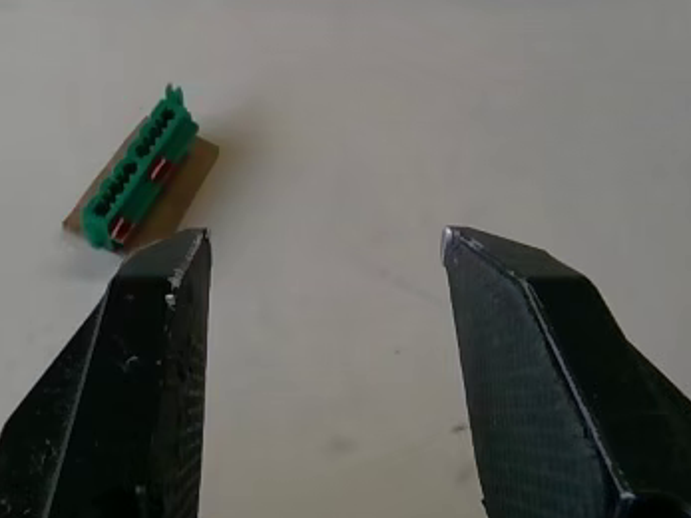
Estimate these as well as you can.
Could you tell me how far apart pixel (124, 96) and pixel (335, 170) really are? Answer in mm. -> Roughly 69 millimeters in a straight line.
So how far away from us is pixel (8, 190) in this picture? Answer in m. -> Looks like 0.211 meters.
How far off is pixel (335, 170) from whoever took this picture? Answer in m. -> The camera is 0.225 meters from pixel (335, 170).
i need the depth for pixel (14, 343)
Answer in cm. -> Somewhere near 18.8 centimeters.
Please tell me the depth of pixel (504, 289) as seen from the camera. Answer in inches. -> Pixel (504, 289) sits about 3.2 inches away.
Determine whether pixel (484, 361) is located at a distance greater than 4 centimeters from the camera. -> yes
